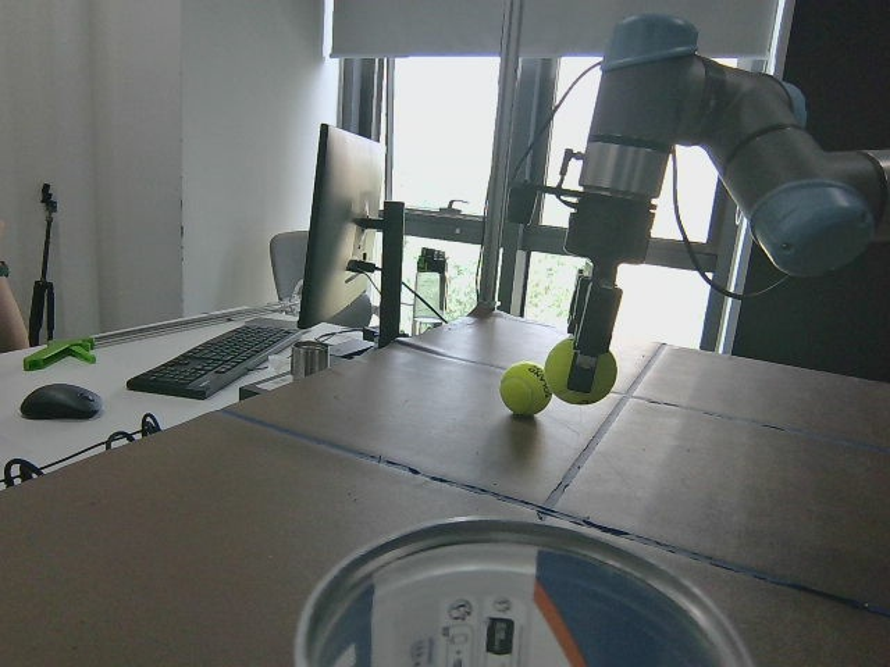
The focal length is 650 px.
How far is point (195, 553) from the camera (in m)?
0.480
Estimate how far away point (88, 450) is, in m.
0.846
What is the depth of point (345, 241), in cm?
114.3
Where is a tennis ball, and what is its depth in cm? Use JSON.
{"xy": [526, 395], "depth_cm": 80.2}
